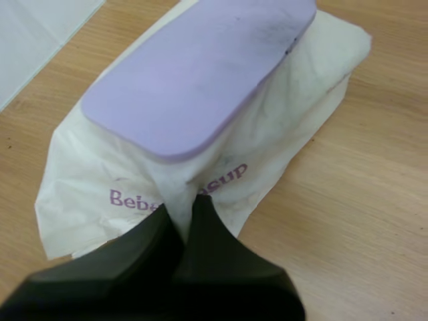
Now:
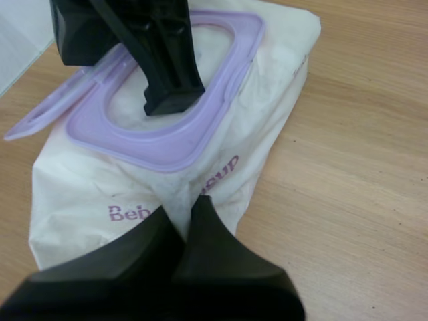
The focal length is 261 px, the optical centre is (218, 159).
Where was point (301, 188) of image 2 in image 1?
[320, 189]
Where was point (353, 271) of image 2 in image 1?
[372, 275]
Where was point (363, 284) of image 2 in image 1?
[382, 288]
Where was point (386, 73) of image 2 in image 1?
[410, 74]
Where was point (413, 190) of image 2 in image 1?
out of view
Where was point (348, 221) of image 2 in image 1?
[367, 223]
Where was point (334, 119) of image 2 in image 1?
[354, 119]
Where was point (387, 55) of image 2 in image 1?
[412, 54]
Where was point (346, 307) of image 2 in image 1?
[364, 311]
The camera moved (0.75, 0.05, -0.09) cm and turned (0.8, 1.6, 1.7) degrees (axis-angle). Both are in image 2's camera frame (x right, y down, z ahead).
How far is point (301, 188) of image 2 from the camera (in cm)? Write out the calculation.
In image 1: (320, 189)
Lens distortion: small
With the camera's turn undone = (320, 189) rotated by (-0.8, -1.6, -1.7) degrees = (313, 189)
Shift in x = 313 − 301 = 12 px
Pixels from centre = 313 − 218 = 95 px
Depth = (focal length × move right − pixels from centre × move ahead) / shift = (261 × 0.75 − 95 × (-0.09)) / 12 = (195.75 − (-8.55)) / 12 = 204.3 / 12 = 17.0 cm
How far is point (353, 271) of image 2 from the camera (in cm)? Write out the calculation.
In image 1: (372, 275)
Lens distortion: small
With the camera's turn undone = (372, 275) rotated by (-0.8, -1.6, -1.7) degrees = (367, 273)
Shift in x = 367 − 353 = 14 px
Pixels from centre = 367 − 218 = 149 px
Depth = (focal length × move right − pixels from centre × move ahead) / shift = (261 × 0.75 − 149 × (-0.09)) / 14 = (195.75 − (-13.41)) / 14 = 209.16 / 14 = 14.9 cm
